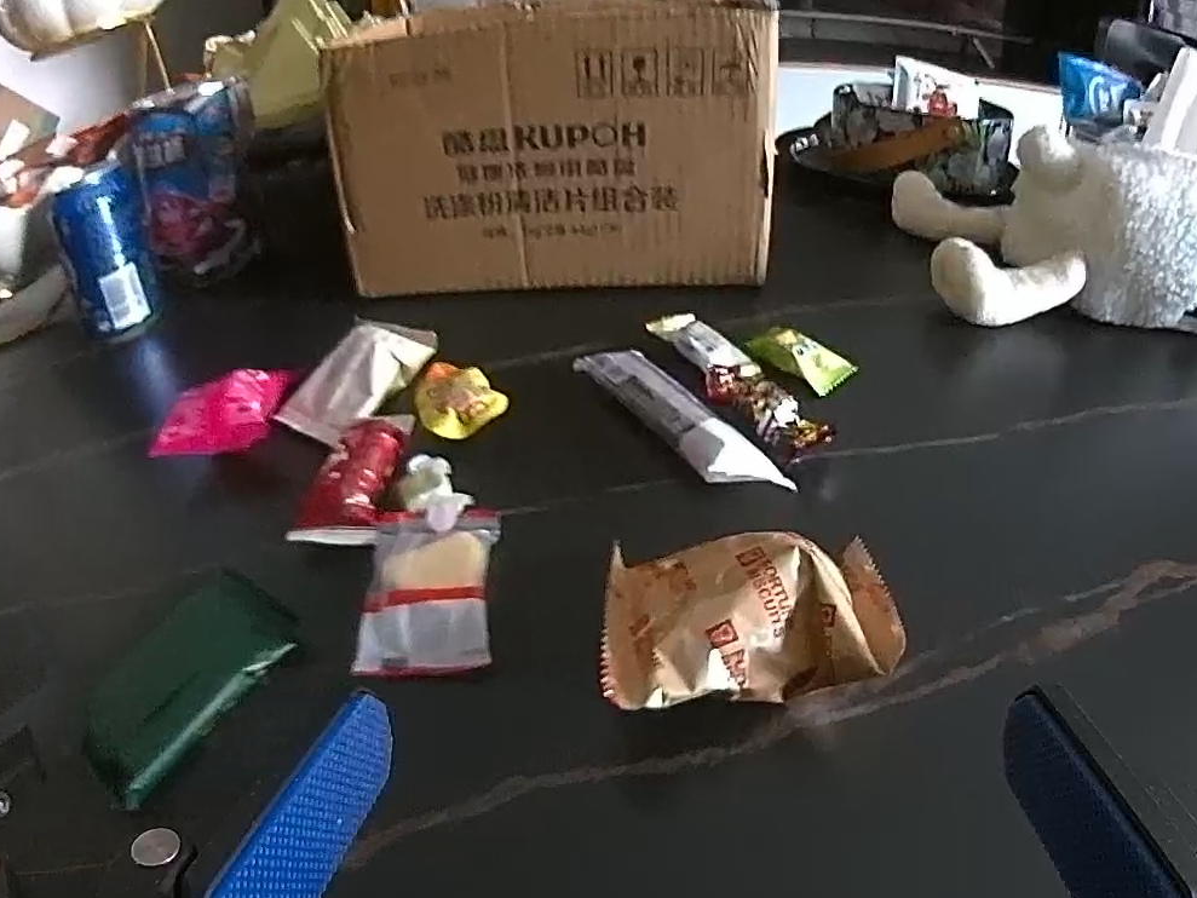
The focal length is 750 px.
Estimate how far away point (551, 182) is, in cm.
35.8
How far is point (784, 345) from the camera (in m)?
0.330
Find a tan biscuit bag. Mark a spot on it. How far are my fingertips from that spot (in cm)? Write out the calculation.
Where the fingertips would meet: at (703, 670), depth ≈ 12.9 cm
Tan biscuit bag: at (748, 620), depth ≈ 18.1 cm
Ahead = object depth - fingertip depth = 18.1 - 12.9 = 5.2 cm
Right of the fingertips ≈ 1.1 cm
Down from the fingertips ≈ 0.2 cm
Straight-line distance = √(ahead² + right² + down²) = √(5.2² + 1.1² + 0.2²) = 5.3 cm
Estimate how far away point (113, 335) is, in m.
0.373
